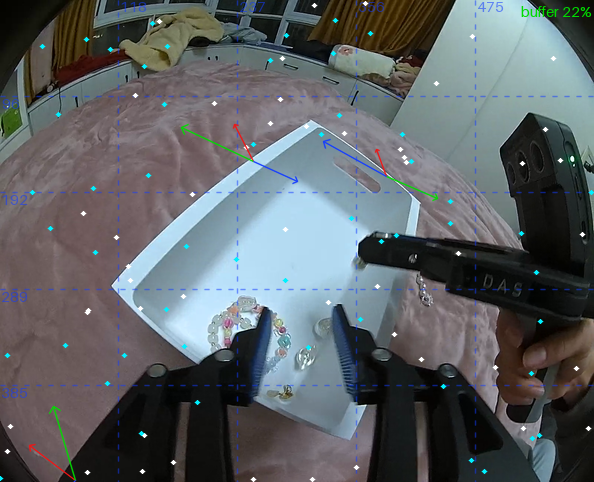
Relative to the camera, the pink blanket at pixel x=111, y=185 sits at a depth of 23.0 centimeters.
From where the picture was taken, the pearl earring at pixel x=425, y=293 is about 31.7 centimeters away.
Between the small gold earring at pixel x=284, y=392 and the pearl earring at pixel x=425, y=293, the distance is 25.6 centimeters.
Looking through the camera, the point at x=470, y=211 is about 50.5 centimeters away.
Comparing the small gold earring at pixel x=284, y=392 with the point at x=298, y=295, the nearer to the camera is the small gold earring at pixel x=284, y=392.
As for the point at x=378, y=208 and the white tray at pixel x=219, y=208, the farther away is the point at x=378, y=208.
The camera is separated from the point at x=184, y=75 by 57.1 centimeters.
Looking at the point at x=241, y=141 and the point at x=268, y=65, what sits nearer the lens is the point at x=241, y=141.
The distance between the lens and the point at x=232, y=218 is 21.4 centimeters.
